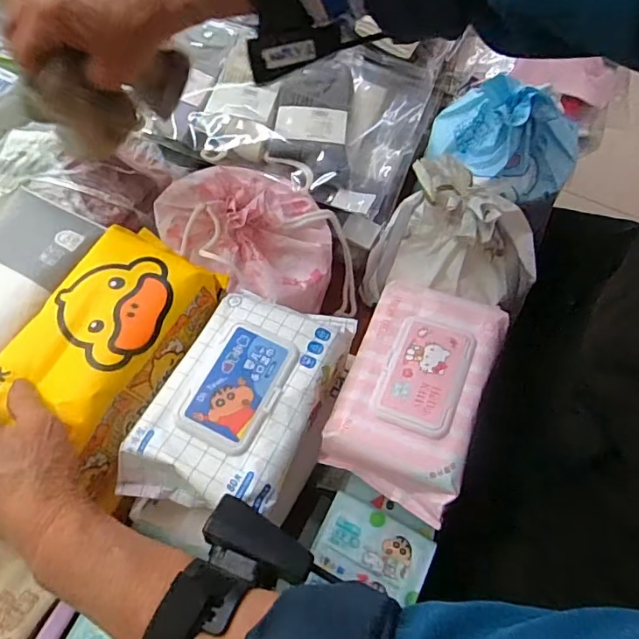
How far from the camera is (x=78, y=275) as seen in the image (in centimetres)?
40.5

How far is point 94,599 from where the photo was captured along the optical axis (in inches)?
10.58

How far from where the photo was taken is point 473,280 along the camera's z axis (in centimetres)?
46.7

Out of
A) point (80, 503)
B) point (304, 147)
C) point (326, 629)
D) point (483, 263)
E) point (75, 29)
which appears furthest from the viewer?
point (304, 147)

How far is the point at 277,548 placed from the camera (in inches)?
12.15

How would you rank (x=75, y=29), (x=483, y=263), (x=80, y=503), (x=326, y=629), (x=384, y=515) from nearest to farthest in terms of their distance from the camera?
(x=326, y=629) < (x=80, y=503) < (x=75, y=29) < (x=384, y=515) < (x=483, y=263)

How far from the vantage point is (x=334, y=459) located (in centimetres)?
39.9

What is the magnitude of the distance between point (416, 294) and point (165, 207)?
24.6 cm

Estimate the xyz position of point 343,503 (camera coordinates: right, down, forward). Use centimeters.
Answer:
(1.9, 14.6, 40.3)

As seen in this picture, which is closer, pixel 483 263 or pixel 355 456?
pixel 355 456

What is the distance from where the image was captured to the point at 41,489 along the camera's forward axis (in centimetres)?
29.5

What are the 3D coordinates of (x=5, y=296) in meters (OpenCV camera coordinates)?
(-0.246, -0.018, 0.399)

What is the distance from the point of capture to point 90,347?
1.237ft

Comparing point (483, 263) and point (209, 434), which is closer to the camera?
point (209, 434)

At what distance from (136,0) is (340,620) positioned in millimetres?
394

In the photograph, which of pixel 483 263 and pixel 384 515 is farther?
pixel 483 263

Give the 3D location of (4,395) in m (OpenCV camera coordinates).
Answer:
(-0.223, 0.054, 0.361)

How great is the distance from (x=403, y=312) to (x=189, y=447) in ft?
0.664

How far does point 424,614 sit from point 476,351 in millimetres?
206

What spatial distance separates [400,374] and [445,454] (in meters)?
0.068

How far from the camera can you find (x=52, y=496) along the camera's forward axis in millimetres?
294

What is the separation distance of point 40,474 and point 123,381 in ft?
0.300

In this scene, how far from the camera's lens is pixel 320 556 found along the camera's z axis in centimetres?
38.3
